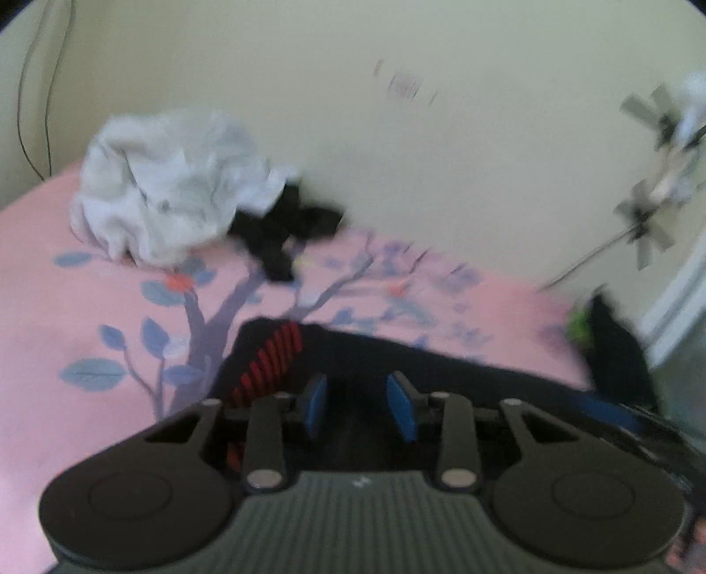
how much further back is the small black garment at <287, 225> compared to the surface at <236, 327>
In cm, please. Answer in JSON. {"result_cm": 10.5}
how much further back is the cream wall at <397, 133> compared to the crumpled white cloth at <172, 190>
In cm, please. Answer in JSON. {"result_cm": 10.5}
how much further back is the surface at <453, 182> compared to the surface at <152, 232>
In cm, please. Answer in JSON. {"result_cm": 18.2}
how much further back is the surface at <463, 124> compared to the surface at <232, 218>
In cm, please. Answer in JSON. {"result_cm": 4.8}
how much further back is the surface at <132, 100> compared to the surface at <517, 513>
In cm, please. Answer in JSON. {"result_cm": 24.7}
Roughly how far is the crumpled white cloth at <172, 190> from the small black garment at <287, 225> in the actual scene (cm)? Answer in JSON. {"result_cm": 12.8}
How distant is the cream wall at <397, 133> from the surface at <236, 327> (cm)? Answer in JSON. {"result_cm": 29.3}
